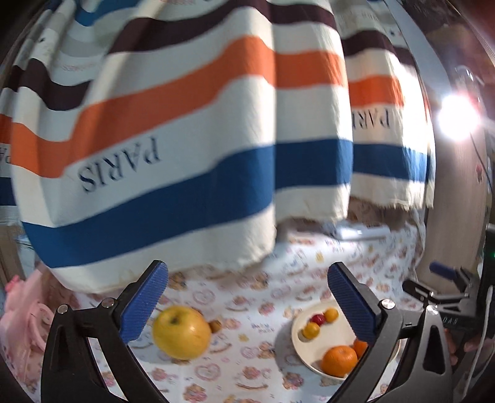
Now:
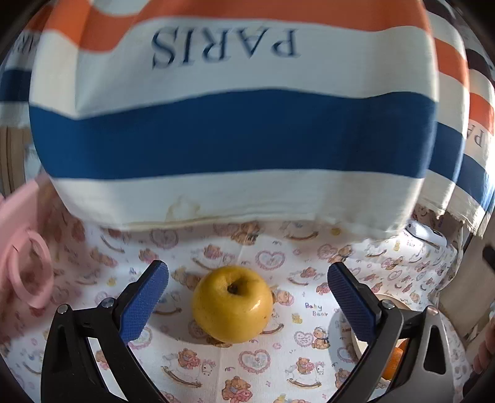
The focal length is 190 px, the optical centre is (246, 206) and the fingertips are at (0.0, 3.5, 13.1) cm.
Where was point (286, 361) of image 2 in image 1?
[234, 370]
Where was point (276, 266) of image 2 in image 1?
[210, 300]
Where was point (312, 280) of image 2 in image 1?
[249, 305]
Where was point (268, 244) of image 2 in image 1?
[196, 286]
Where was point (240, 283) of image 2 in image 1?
[177, 316]
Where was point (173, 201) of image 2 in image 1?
[119, 270]
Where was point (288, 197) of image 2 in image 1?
[180, 255]
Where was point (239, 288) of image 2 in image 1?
[177, 320]
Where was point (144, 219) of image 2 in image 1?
[108, 284]
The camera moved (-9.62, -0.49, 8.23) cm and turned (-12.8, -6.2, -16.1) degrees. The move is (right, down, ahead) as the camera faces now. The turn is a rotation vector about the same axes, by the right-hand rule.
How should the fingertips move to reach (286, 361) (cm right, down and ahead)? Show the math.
Same point in image 1: (234, 370)
Lens distortion: too large to triangulate
Depth by eye ≈ 16.1 cm
Right of the camera ≈ 4.5 cm
Down from the camera ≈ 17.6 cm
Offset = (right, down, depth) - fingertips = (4.5, 17.6, 16.1) - (0.0, 3.5, 13.1) = (4.5, 14.1, 3.0) cm
Between the fingers? no
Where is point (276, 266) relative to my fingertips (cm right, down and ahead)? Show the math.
Same point in image 1: (210, 300)
Lens distortion: too large to triangulate
Depth by eye ≈ 23.3 cm
Right of the camera ≈ 3.8 cm
Down from the camera ≈ 7.6 cm
Offset = (right, down, depth) - fingertips = (3.8, 7.6, 23.3) - (0.0, 3.5, 13.1) = (3.8, 4.1, 10.2) cm
Between the fingers? no
